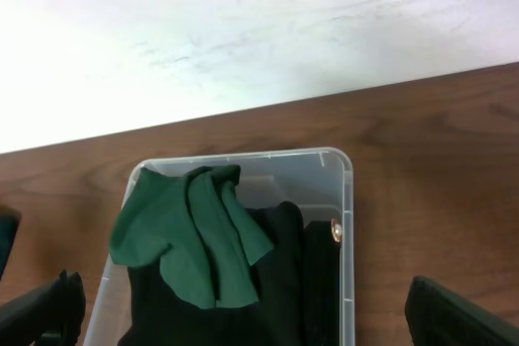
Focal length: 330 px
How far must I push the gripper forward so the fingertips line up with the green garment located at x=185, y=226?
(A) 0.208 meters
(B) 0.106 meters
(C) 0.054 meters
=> (A)
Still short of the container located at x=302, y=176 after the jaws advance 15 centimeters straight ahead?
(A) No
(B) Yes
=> (B)
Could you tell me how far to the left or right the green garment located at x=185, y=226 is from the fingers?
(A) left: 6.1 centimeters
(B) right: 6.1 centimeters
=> (A)
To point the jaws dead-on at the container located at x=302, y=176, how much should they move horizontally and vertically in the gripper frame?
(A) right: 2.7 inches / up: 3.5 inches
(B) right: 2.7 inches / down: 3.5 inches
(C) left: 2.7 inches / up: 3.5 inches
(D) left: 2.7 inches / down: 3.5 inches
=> (B)
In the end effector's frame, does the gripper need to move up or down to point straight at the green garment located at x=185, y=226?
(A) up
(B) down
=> (B)
